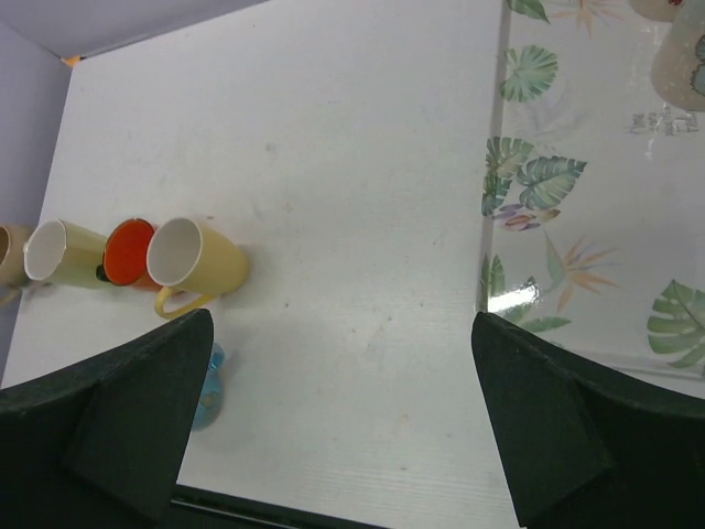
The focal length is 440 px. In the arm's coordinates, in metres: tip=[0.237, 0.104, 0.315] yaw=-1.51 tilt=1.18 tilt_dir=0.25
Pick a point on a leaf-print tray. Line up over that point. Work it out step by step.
Leaf-print tray: at (572, 276)
Going straight down, the gripper lands at: (473, 360)
Gap right in the image ≈ 0.096 m
Gap up in the image ≈ 0.076 m
Image right, in the arm's axes = (cos(yaw), sin(yaw)) = (cos(-1.51), sin(-1.51)) = (0.061, -0.998)
Image up, in the arm's axes = (-sin(yaw), cos(yaw)) = (0.998, 0.061)
Move = gap right · image right + gap up · image up = 0.096 · (0.061, -0.998) + 0.076 · (0.998, 0.061) = (0.082, -0.091) m
Target = tip + move = (0.237, 0.104) + (0.082, -0.091) = (0.319, 0.013) m
Length of the move = √(0.082² + (-0.091)²) = 0.122 m
Already lined up (within 0.02 m)? 0.122 ≥ 0.02, so no
